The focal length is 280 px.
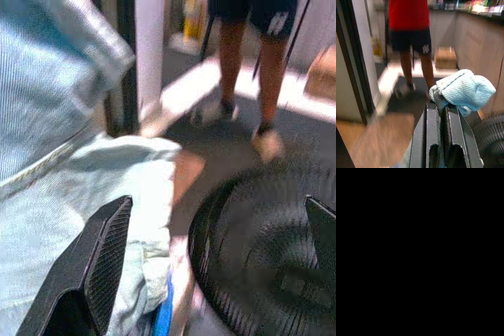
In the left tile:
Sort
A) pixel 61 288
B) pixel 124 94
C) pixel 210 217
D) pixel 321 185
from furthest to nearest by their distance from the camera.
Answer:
pixel 124 94, pixel 210 217, pixel 321 185, pixel 61 288

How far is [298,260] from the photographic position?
1.107 feet

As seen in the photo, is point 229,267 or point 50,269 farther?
point 229,267

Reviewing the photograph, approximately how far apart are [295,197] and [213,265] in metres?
0.17

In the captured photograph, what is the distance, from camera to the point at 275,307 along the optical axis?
1.234 ft

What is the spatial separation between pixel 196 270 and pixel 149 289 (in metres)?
0.17

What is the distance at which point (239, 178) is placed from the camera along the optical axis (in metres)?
0.34

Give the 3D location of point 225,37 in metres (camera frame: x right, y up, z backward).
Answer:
(0.236, 0.531, -1.137)

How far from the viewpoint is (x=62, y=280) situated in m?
0.07

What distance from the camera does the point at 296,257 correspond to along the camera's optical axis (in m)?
0.34

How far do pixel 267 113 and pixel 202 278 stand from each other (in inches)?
36.47

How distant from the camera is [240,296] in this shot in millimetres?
402

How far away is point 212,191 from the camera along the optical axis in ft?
1.19

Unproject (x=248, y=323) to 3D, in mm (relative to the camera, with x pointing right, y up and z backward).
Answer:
(118, -229, -410)

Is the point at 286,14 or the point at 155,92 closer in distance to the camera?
the point at 286,14

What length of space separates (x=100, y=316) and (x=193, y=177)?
1.00 metres

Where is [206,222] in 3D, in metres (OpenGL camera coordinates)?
(0.053, -0.075, -0.389)

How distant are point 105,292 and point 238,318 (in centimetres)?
40.0

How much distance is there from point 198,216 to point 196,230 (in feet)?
0.08

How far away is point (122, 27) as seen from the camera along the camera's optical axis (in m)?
0.97

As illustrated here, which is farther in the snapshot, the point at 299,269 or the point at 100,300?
the point at 299,269

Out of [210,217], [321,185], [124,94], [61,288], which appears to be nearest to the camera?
[61,288]

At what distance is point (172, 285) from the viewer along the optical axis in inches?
11.56
